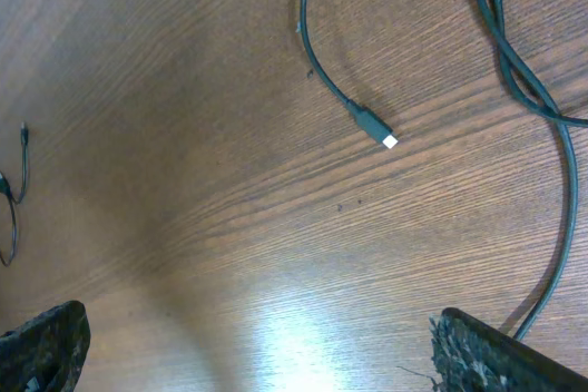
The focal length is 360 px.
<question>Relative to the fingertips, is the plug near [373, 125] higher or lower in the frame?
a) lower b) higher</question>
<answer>b</answer>
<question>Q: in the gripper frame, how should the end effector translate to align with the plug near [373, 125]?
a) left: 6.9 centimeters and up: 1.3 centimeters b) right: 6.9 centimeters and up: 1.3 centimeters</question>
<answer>b</answer>
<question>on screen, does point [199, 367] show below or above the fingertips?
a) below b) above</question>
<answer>a</answer>
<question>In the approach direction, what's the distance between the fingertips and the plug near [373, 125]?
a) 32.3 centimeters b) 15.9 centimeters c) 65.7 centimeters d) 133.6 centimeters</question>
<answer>b</answer>
